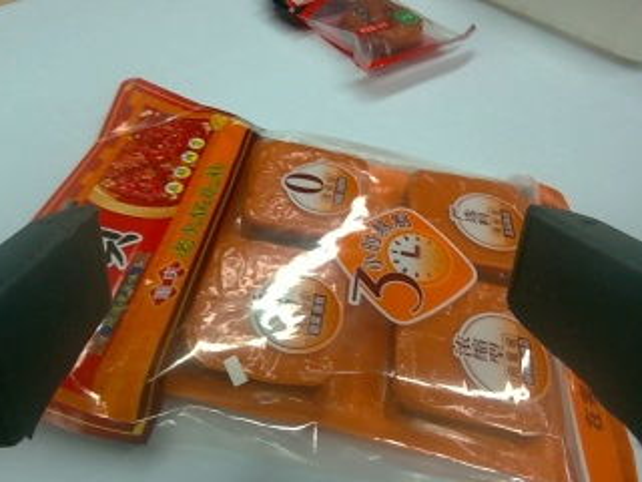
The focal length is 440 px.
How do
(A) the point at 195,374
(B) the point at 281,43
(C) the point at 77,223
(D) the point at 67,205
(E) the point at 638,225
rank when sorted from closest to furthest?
(C) the point at 77,223
(A) the point at 195,374
(D) the point at 67,205
(E) the point at 638,225
(B) the point at 281,43

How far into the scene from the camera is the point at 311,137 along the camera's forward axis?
255mm

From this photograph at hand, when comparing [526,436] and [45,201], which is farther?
[45,201]

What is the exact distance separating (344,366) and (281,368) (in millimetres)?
23

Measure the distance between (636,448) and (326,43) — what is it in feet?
0.998

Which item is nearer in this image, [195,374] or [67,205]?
[195,374]

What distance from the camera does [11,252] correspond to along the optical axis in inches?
2.70

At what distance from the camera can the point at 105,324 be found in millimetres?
164

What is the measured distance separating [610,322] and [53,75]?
32.0 centimetres

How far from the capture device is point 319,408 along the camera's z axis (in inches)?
6.24

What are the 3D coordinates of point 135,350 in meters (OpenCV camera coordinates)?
(-0.069, 0.041, 0.156)

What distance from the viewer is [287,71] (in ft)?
1.003

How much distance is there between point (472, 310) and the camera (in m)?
0.179

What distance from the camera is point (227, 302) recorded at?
0.554 ft

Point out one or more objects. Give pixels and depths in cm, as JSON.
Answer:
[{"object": "orange pack", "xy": [328, 302], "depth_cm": 17.2}]

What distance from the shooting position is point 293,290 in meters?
0.174

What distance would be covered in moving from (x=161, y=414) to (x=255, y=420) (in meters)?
0.034

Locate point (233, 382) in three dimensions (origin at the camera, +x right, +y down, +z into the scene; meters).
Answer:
(-0.031, 0.050, 0.152)
